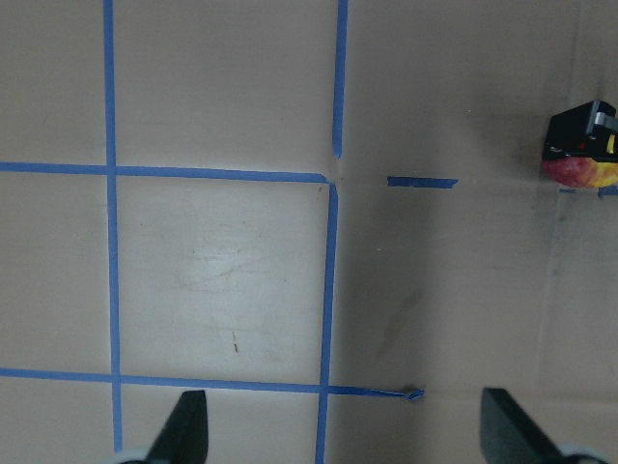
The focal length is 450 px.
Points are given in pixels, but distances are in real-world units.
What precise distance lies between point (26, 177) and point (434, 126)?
43.9 cm

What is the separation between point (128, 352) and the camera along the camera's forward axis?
510mm

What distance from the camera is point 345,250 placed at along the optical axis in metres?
0.49

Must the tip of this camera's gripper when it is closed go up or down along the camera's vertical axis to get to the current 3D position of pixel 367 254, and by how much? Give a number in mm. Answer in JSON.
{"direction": "up", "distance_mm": 33}

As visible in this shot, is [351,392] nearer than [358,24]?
No

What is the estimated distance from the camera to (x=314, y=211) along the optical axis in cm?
48.0

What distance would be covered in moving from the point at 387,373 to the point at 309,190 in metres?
0.22

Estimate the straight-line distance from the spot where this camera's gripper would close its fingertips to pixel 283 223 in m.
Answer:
0.33

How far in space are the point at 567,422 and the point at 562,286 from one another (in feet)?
0.53

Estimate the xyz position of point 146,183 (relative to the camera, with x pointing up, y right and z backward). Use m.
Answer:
(0.052, -0.179, -0.480)

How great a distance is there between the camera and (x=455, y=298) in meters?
0.49

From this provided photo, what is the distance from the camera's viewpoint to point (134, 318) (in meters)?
0.50

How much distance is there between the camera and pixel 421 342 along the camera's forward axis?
1.637 feet

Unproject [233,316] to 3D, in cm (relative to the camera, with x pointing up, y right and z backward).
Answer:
(-9.5, -8.9, -50.0)

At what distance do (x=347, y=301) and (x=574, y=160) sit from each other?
26.1 centimetres

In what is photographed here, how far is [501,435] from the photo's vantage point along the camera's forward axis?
0.423 feet

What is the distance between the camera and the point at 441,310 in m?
0.49

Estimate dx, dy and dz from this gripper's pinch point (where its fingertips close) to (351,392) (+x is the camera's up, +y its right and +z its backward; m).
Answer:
(-0.125, 0.032, -0.348)

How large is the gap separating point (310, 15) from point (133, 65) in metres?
0.19

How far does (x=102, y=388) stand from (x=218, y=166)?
0.29 metres

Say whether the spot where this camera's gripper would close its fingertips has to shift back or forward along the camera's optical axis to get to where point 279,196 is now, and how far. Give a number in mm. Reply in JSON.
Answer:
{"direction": "forward", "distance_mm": 318}

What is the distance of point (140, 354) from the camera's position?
0.51m

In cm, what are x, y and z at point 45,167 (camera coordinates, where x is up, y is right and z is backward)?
(6.9, -28.8, -48.0)

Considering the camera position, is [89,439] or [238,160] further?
[89,439]

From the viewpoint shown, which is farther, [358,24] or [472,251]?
[472,251]
